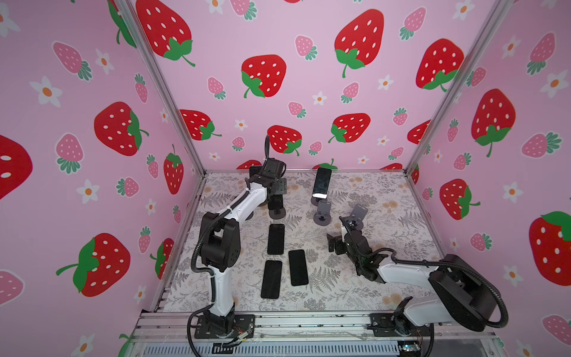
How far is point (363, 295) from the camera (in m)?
0.819
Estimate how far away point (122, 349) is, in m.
0.704
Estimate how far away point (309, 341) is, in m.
0.728
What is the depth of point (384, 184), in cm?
118.0
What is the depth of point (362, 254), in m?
0.675
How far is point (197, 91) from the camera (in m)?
0.930
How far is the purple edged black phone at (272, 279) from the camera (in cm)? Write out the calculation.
Endpoints: (269, 298), (274, 260)
Real size ≈ 14.3 cm
Size in the image = √((274 - 269)² + (298 - 260)²) = 38 px
Focal length ≈ 220 px
Depth = focal length × real size / size in the image = 220 × 14.3 / 38 = 82.8 cm
